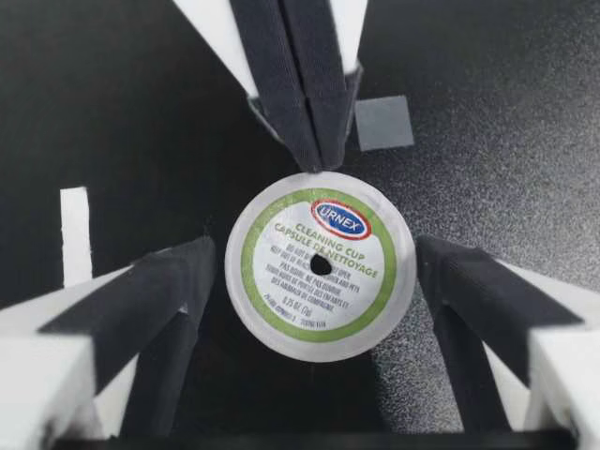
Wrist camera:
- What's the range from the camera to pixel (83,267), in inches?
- Approximately 7.4 inches.
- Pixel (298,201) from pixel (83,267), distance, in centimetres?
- My estimate is 7.9 centimetres.
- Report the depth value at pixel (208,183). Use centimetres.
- Maybe 19.3 centimetres.
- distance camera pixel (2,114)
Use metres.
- I'd estimate 0.196 metres.
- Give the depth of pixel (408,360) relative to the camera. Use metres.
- The camera is 0.185 metres from pixel (408,360).
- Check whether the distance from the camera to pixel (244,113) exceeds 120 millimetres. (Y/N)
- Y
